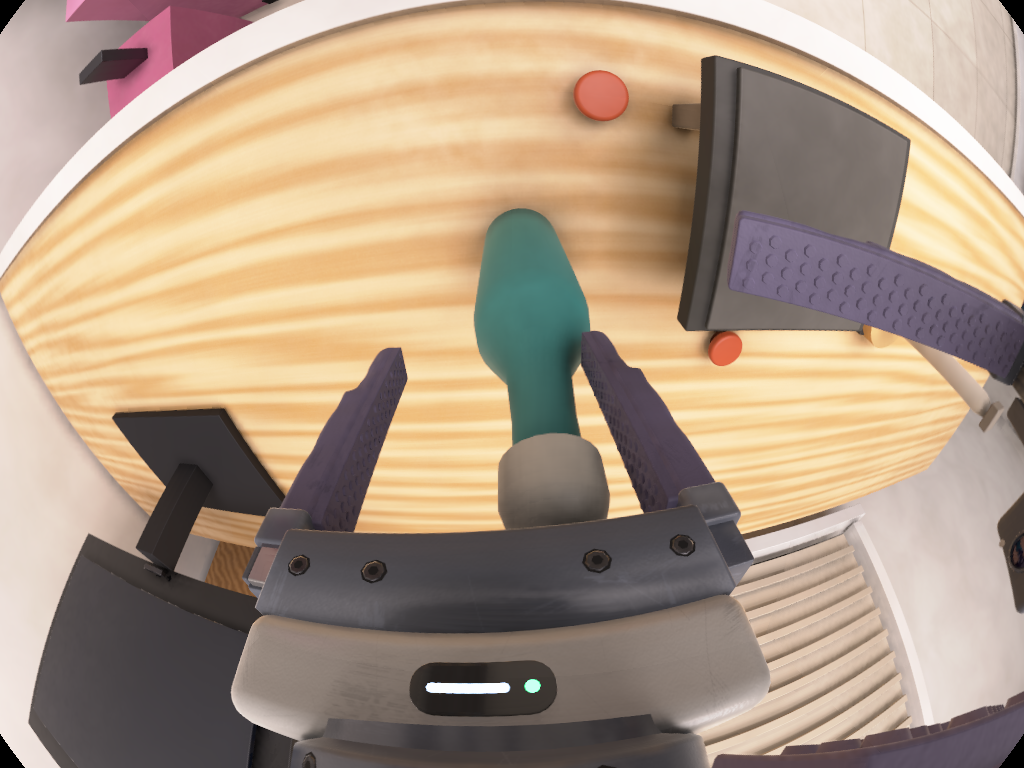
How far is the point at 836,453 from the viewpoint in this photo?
1.855 feet

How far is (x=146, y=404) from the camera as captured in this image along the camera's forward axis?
1.453ft

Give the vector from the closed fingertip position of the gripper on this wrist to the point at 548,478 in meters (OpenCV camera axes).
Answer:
(0.018, 0.036, -0.077)

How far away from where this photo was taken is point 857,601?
67.5 centimetres

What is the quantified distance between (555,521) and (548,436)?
0.079ft

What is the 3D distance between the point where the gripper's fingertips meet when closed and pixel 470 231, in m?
0.20

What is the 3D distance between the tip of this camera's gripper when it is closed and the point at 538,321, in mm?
26

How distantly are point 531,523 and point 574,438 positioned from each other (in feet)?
0.09

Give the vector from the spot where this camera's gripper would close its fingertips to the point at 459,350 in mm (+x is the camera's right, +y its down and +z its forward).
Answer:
(-48, -23, 232)

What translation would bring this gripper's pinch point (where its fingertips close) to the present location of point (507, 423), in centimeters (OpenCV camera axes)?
(0.3, 6.3, 30.3)

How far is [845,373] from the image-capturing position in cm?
43.1

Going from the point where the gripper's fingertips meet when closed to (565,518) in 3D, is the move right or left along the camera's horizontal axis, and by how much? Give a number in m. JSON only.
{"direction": "right", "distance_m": 0.022}

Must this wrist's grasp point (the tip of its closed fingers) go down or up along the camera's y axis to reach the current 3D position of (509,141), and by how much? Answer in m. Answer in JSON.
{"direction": "up", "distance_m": 0.189}

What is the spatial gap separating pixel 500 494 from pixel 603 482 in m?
0.03

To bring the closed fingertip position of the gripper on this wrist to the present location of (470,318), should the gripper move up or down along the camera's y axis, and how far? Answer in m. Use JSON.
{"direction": "up", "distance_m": 0.054}

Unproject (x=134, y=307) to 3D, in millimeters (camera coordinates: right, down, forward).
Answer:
(-537, -109, 329)

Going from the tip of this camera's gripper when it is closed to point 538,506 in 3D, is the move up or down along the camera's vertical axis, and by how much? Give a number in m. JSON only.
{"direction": "down", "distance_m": 0.043}

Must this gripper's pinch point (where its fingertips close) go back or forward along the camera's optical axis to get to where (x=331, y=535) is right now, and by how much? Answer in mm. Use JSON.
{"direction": "back", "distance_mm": 107}

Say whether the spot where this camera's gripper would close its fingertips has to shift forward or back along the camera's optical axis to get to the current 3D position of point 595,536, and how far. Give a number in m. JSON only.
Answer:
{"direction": "back", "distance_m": 0.109}

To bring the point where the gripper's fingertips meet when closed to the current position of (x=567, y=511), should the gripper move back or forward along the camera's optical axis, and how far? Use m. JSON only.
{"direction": "back", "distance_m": 0.080}
